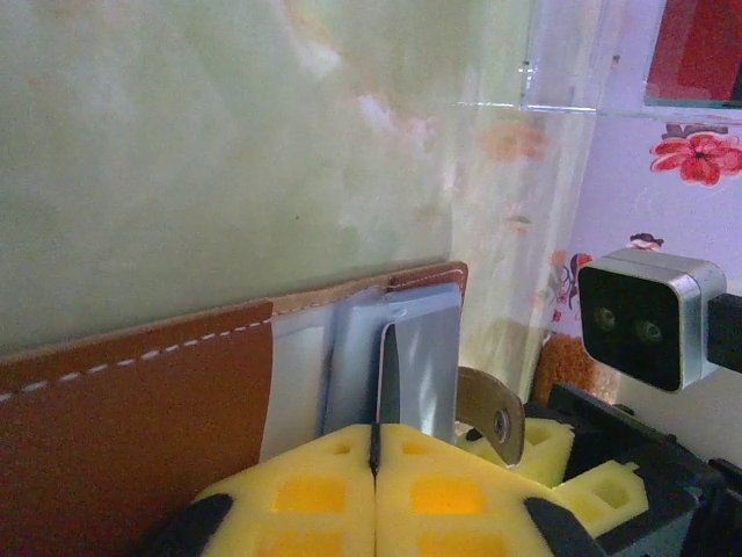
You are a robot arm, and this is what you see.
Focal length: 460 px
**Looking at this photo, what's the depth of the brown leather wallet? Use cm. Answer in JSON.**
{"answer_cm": 5.1}

